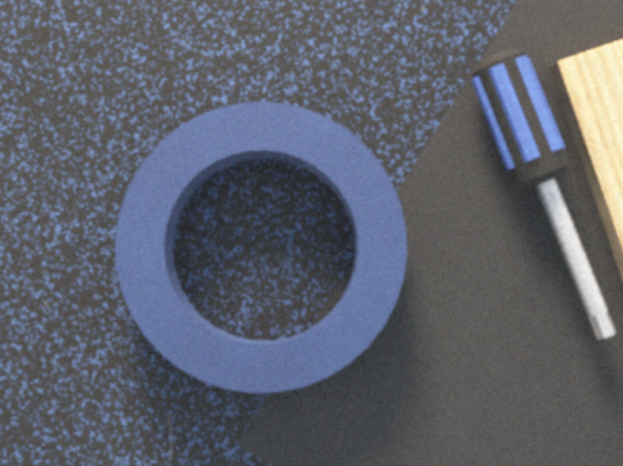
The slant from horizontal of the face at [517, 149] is 52°.
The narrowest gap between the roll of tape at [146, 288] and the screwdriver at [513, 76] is 4.6 cm.
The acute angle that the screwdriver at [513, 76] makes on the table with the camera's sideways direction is 69°.
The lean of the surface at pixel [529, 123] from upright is 82°.
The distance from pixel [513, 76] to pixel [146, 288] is 16.6 cm.
